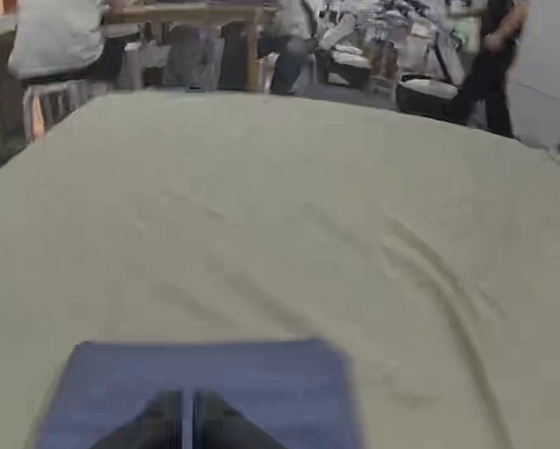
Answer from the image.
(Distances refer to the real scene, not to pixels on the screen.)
How distant is the spot at (352, 295) from the spot at (195, 99)?
30.6 inches
How distant is the spot at (463, 164) from the spot at (220, 60)?
74.5 inches
How distant is the spot at (113, 304) from the spot at (293, 423)?
8.1 inches
Is the spot at (293, 423) nearer to the point the photo was taken from than the spot at (463, 164)? Yes or no?
Yes
i need the depth for the spot at (220, 60)
86.4 inches
How far away does the spot at (352, 295) sit from the point where this was shot?
14.6 inches
Which has the lower depth value, the spot at (195, 99) or the spot at (385, 361)?
The spot at (385, 361)
